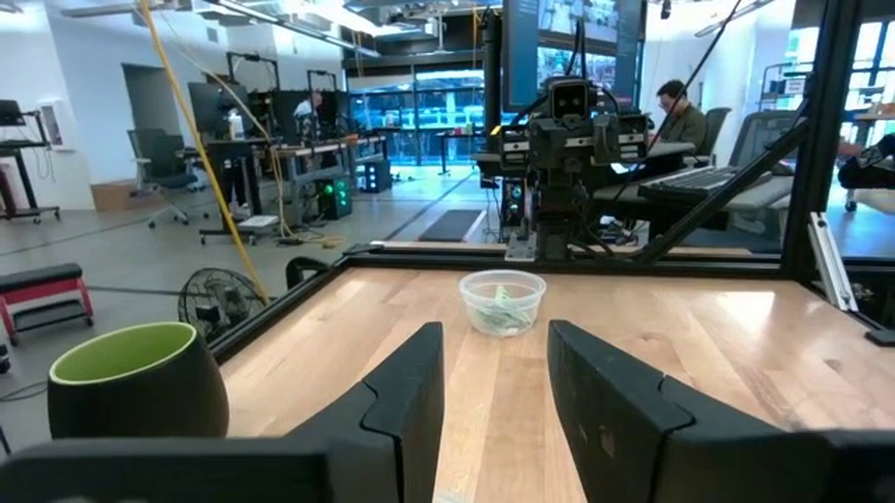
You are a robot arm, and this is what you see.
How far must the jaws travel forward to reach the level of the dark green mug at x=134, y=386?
Approx. 0.139 m.
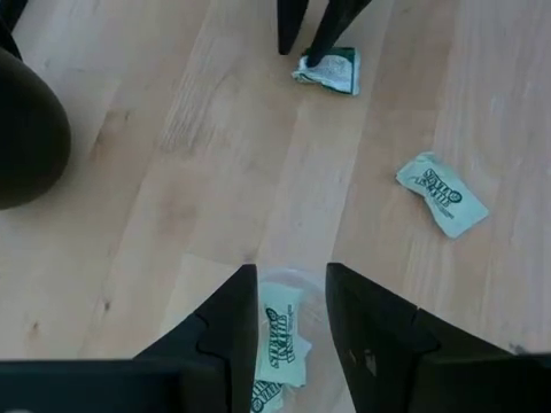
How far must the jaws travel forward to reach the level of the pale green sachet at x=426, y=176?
Approx. 0.141 m.
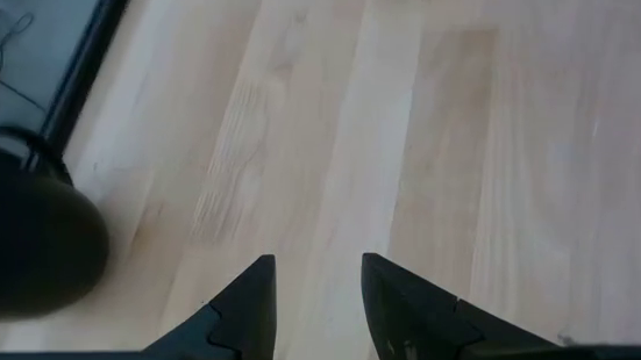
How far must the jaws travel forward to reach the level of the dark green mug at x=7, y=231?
Approx. 0.091 m.
